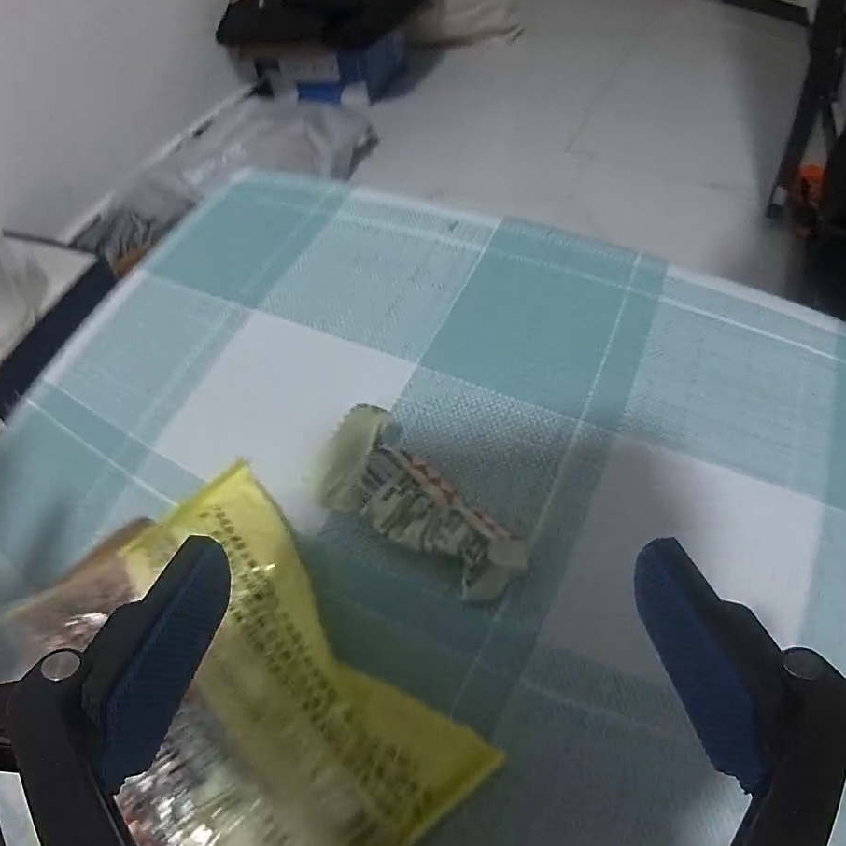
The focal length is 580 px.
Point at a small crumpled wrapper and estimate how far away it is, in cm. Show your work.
Position in the image: (432, 514)
Edges: (333, 435), (499, 595)
Span in the image = sqrt((499 - 333)**2 + (595 - 435)**2) = 231 px
Real span ~ 6.5 cm
Depth = focal length * real span / span in the image = 580 * 6.5 / 231 = 16.3 cm
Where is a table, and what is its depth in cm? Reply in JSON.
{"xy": [750, 448], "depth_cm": 16.3}
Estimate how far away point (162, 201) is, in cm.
81.3
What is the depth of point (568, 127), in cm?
103.8
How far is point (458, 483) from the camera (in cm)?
16.9
